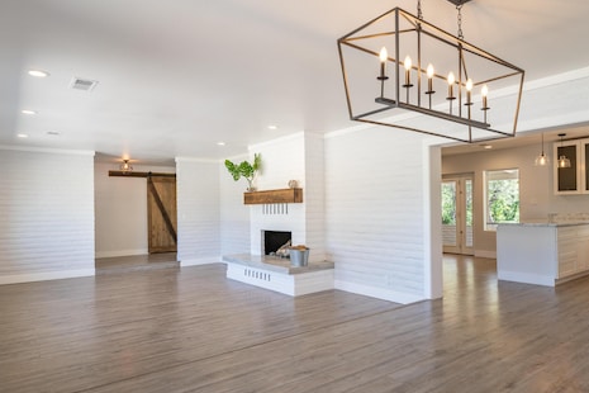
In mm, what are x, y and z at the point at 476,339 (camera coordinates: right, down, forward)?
(1723, 1345, 3716)

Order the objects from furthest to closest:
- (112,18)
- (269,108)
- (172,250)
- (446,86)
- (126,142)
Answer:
(172,250), (126,142), (269,108), (446,86), (112,18)

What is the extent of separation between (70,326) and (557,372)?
489 cm

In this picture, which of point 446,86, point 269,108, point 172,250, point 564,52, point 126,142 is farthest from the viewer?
point 172,250

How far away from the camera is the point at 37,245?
8093mm

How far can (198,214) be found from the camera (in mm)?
10042

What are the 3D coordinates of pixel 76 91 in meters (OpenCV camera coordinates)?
(-2.27, -1.09, 4.41)

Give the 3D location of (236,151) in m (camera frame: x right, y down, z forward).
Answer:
(-1.26, -0.98, 8.99)

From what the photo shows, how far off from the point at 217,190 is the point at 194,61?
6.98 metres

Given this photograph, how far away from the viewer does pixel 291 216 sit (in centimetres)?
696

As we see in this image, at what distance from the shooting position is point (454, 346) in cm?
353

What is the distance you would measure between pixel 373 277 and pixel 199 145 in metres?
4.31

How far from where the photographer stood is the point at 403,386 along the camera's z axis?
2793 mm

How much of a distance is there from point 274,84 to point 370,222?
2.77 metres

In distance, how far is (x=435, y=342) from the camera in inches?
144

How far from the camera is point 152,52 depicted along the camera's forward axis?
3.34 metres

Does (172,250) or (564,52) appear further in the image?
(172,250)

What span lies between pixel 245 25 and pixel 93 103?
2.85 m

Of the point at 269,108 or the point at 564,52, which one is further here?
the point at 269,108

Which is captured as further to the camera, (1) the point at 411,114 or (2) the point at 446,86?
(1) the point at 411,114

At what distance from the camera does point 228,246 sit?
10.1 metres

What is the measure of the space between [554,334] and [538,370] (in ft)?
3.58

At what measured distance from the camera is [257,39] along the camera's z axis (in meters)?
3.09
